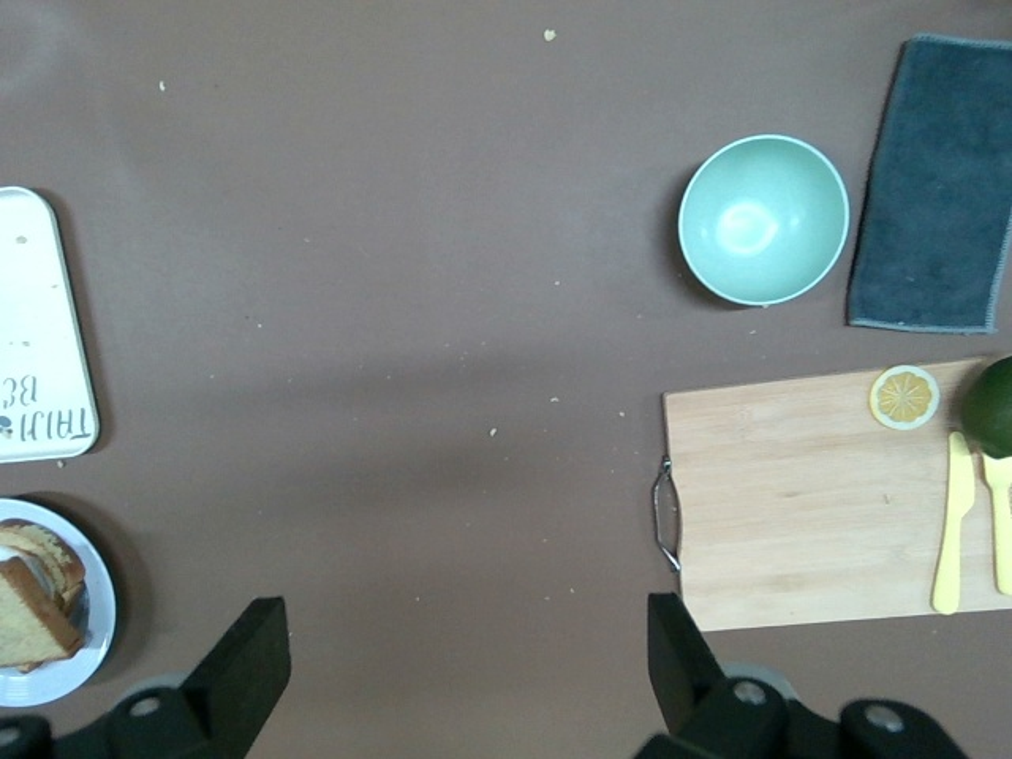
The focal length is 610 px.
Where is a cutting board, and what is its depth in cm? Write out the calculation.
Position in the image: (824, 500)
Edges: (827, 376), (851, 619)
Size in pixels = √((851 − 827)² + (619 − 376)²) = 244 px
Physical size ≈ 23.5 cm
Depth = focal length × physical size ÷ size in pixels = 610 × 23.5 ÷ 244 = 58.8 cm
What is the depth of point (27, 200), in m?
0.579
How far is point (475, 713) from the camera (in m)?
0.635
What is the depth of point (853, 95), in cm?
51.4
